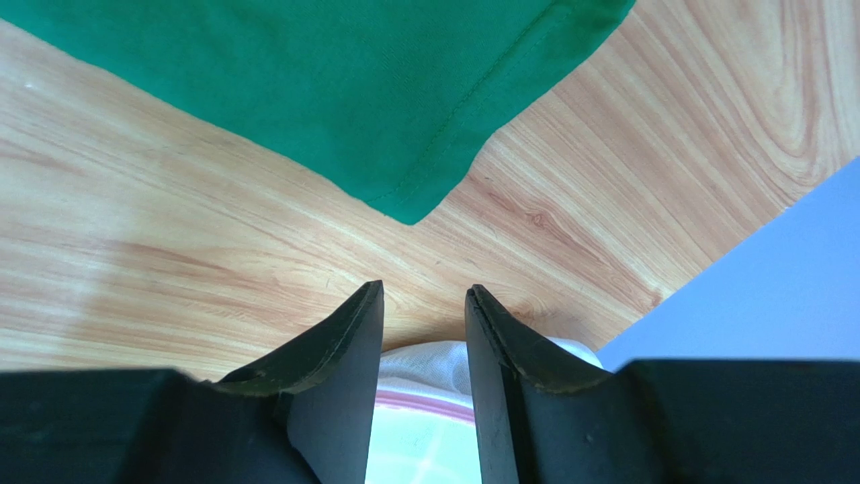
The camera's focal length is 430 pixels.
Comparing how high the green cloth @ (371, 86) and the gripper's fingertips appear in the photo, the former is higher.
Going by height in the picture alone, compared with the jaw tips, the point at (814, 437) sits lower.
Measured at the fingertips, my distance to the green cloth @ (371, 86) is 7.0 cm.
